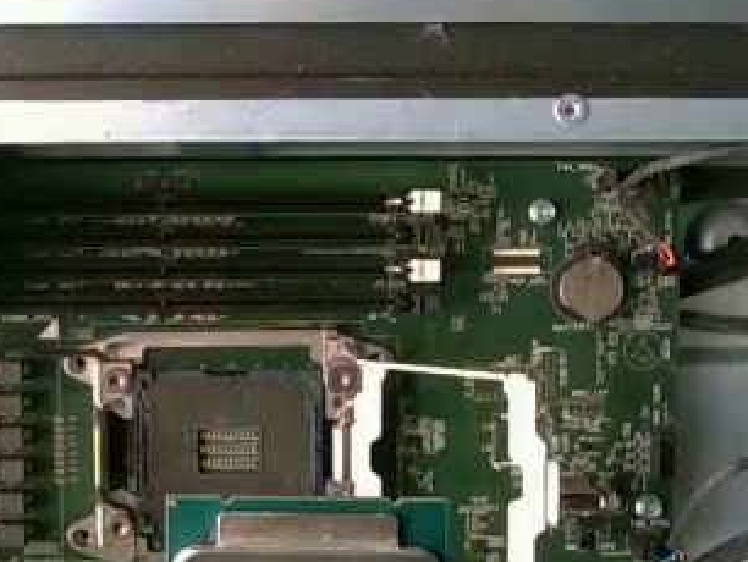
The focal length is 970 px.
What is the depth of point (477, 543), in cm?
31.2
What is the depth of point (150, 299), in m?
0.306
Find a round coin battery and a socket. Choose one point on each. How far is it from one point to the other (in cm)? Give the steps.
Round coin battery: at (595, 284), depth ~ 30.2 cm
Socket: at (213, 436), depth ~ 30.8 cm
Gap across the image ~ 12.9 cm
Depth gap = 30.8 - 30.2 = 0.6 cm
Distance = sqrt(gap across the image**2 + depth gap**2) = sqrt(12.9**2 + 0.6**2) = 12.9 cm
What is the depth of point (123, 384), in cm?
30.2
